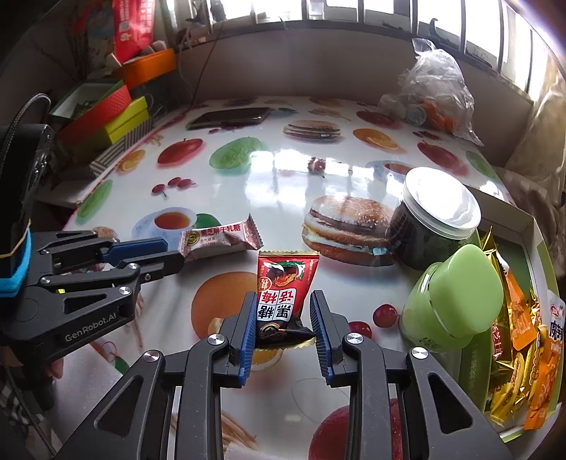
1. Does the camera see the spot at (402, 249) from a shorter distance than the spot at (383, 163)? True or false?
true
2. Give the depth of the spot at (282, 217) relative to the camera.
Looks like 0.202 m.
3. Checking: how far is the spot at (279, 262) from my camera right now?
It's 0.130 m away.
4. Range to the spot at (250, 360)?
About 0.079 m.
5. how much further is the spot at (278, 86) than the spot at (431, 322) from the cam
0.385 m more distance.
